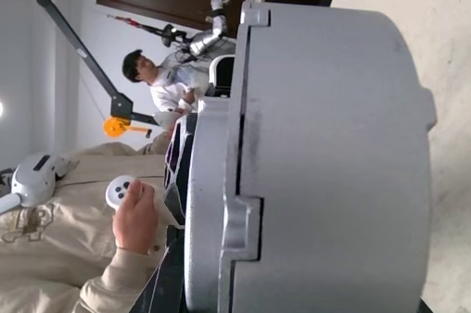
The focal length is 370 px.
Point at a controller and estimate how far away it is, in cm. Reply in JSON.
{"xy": [124, 192], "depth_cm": 60.2}
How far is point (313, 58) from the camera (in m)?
0.062
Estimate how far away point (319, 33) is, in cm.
6.5
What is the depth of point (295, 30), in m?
0.066
